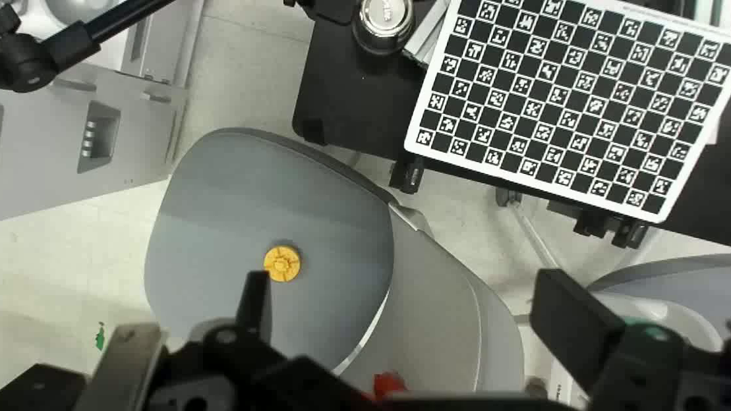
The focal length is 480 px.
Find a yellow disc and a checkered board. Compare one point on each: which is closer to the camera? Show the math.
Yellow disc: pixel (283, 263), depth ~ 96.9 cm
Checkered board: pixel (570, 105), depth ~ 55.7 cm
Depths: 55.7 < 96.9
Closer to the camera: checkered board
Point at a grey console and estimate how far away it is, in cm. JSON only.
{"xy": [29, 151], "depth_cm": 79.7}
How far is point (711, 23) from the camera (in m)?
0.558
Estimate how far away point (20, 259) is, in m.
1.550
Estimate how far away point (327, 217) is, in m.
0.970
